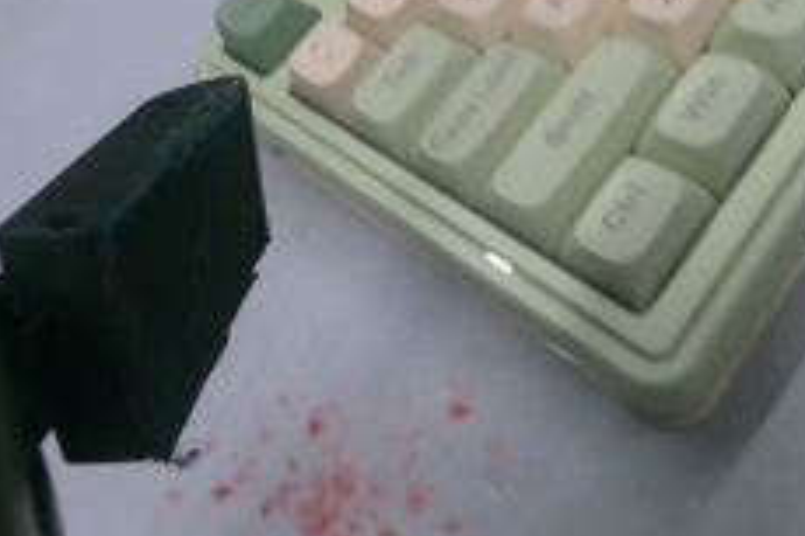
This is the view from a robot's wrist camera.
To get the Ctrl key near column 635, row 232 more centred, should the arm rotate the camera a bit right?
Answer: yes
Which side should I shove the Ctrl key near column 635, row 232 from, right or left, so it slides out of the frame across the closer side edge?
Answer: left
